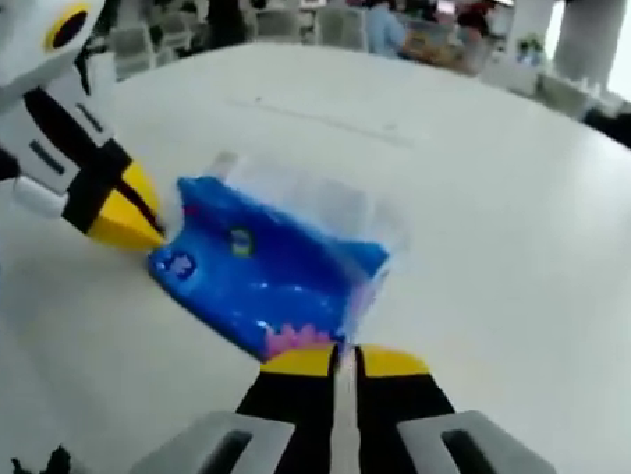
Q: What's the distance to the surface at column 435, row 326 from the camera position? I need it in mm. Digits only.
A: 147
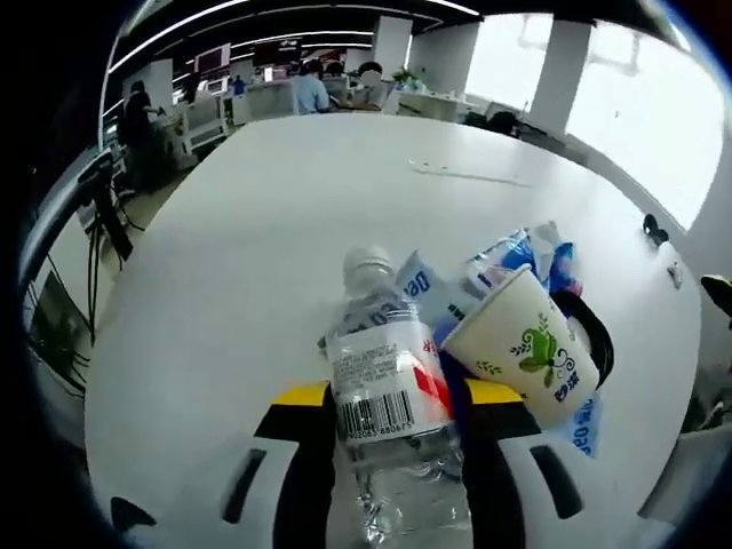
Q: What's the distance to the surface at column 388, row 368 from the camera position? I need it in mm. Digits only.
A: 95
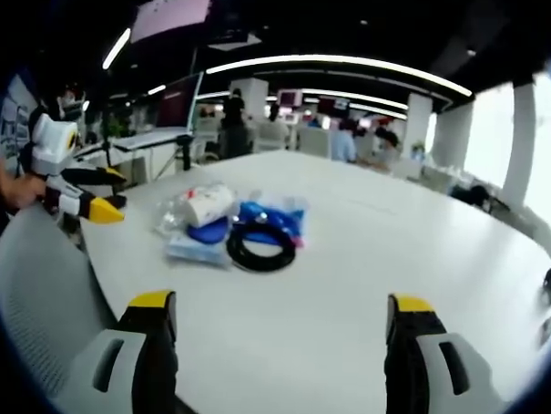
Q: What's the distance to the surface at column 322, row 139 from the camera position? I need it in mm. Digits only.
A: 2078
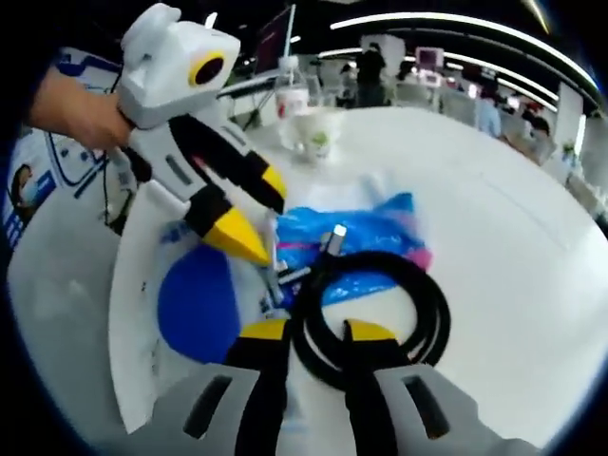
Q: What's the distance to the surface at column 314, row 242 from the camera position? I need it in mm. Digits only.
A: 166
